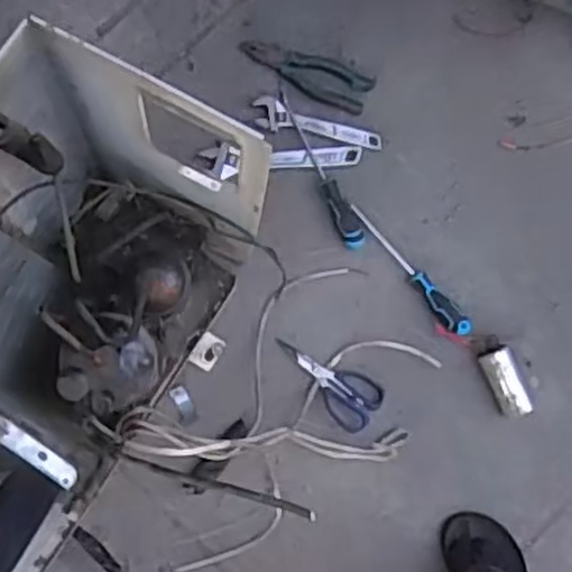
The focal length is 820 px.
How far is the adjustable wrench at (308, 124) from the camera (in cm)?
121.5
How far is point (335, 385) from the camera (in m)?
1.181
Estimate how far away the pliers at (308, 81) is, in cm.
121.1
